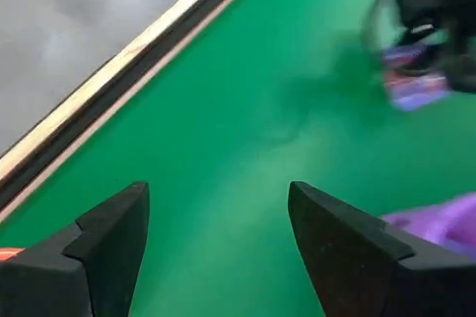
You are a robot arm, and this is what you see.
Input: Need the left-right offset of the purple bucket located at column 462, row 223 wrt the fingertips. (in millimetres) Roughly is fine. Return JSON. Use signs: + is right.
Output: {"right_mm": 276}
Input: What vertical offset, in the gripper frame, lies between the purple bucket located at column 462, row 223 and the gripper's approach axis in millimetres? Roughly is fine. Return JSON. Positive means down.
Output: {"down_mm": 142}
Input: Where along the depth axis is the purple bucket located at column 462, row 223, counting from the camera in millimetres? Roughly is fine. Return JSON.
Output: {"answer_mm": 338}
